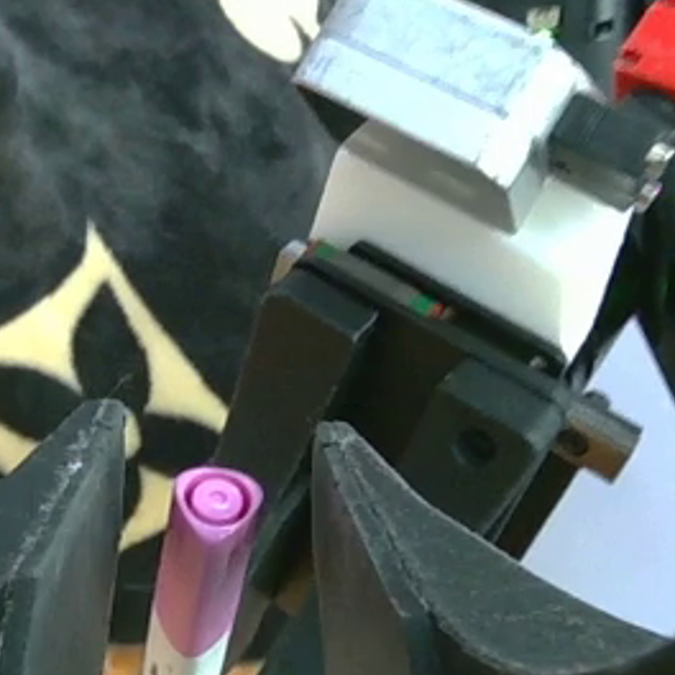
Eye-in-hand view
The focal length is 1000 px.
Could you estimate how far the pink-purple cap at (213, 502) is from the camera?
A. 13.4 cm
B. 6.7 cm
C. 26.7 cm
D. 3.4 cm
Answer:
A.
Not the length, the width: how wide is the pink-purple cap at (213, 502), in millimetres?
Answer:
12 mm
